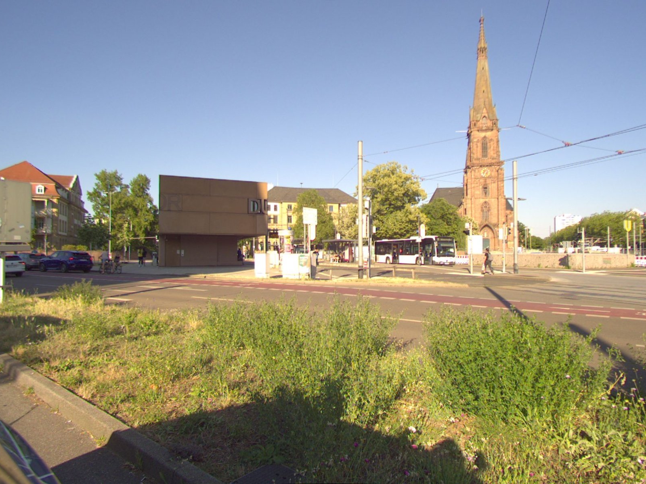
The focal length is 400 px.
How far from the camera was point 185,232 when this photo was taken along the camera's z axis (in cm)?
3405

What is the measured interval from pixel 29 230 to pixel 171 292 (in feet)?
17.6

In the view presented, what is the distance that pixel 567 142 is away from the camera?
14.8 metres

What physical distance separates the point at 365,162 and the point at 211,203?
18.1 m

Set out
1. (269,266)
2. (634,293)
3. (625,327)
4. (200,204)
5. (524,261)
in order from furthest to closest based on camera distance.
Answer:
(524,261) → (200,204) → (269,266) → (634,293) → (625,327)

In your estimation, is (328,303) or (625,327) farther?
(328,303)

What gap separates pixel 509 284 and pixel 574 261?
20.8 meters

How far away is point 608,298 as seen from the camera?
13223 millimetres

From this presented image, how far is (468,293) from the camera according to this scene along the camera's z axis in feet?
48.2

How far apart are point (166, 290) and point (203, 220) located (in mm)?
19044

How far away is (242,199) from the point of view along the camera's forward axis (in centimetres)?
3597

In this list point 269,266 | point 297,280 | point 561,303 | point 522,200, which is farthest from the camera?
point 522,200

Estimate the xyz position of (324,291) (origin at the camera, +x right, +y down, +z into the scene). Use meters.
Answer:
(0.05, 1.77, 14.83)

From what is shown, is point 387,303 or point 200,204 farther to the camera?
point 200,204

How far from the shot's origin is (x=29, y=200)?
37.1 feet

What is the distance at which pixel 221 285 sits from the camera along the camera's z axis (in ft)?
60.8

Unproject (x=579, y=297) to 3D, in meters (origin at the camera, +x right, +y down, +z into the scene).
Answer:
(8.60, 1.81, 13.32)

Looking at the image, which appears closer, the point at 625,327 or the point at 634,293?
the point at 625,327

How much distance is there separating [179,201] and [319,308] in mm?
26606

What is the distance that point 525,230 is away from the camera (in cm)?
5024

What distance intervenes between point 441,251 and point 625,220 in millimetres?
17239

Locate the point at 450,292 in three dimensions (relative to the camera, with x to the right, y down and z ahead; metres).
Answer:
(4.73, 1.81, 14.89)

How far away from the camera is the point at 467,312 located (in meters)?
9.97
